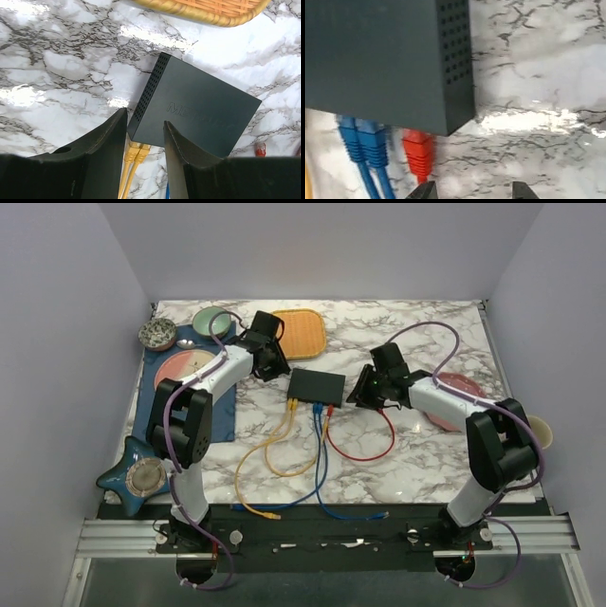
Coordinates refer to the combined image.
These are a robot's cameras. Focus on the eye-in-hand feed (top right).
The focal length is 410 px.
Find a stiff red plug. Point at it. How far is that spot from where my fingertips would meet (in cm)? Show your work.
Where the fingertips would meet: at (473, 191), depth: about 14.9 cm
Stiff red plug: at (418, 149), depth: about 21.0 cm
Forward = object depth - fingertip depth = 21.0 - 14.9 = 6.1 cm
Right of the fingertips: about -3.1 cm
Down from the fingertips: about -1.4 cm
Straight-line distance = sqrt(forward^2 + right^2 + down^2) = sqrt(6.1^2 + (-3.1)^2 + (-1.4)^2) = 7.0 cm
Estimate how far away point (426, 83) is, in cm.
17.0
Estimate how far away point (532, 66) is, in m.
0.173
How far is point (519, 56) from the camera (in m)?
0.173
